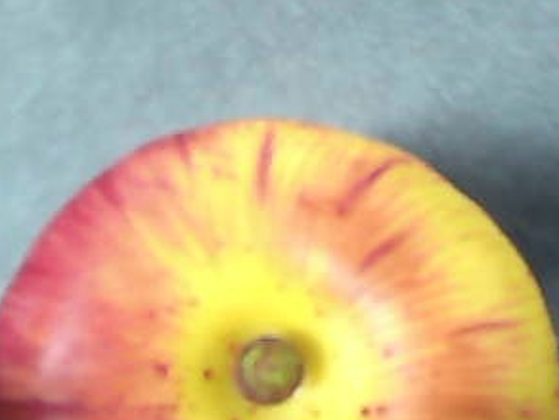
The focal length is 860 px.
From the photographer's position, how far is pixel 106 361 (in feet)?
0.29

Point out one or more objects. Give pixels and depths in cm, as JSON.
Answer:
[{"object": "apple", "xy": [272, 369], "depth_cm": 8.8}]

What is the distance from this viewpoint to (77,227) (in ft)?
0.32

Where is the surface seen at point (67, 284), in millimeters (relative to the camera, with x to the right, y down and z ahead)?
(-23, 8, 93)

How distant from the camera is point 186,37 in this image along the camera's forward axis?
0.16 meters

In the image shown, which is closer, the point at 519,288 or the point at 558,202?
the point at 519,288

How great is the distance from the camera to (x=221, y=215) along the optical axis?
0.09m

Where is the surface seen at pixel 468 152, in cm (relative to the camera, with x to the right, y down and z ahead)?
(3.5, -1.1, 16.0)

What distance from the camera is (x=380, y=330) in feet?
0.29

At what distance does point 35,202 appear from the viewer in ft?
0.53

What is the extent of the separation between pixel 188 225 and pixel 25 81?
86 mm

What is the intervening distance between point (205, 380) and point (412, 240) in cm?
2.6

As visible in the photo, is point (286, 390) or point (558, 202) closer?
point (286, 390)

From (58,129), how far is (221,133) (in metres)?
0.07

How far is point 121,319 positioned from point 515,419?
0.136 ft

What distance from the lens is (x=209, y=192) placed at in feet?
0.31

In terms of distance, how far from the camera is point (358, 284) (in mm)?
91
